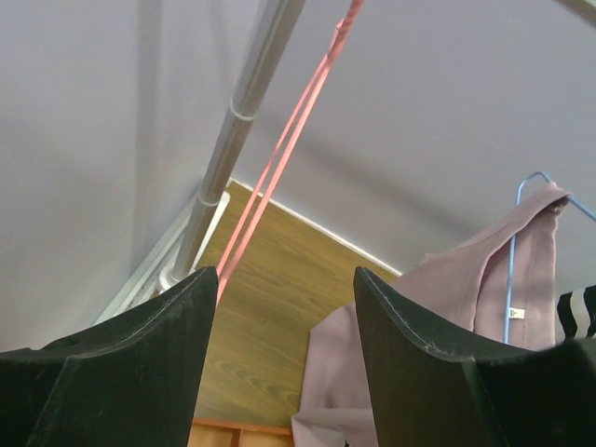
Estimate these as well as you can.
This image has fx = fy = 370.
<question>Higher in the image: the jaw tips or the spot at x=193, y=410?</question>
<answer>The jaw tips are higher in the image.</answer>
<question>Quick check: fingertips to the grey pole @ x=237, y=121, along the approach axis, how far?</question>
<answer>15.6cm or so.</answer>
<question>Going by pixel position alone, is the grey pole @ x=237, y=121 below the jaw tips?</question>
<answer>No.</answer>
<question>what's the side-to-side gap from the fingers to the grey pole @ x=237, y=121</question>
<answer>That's 4.1cm left.</answer>
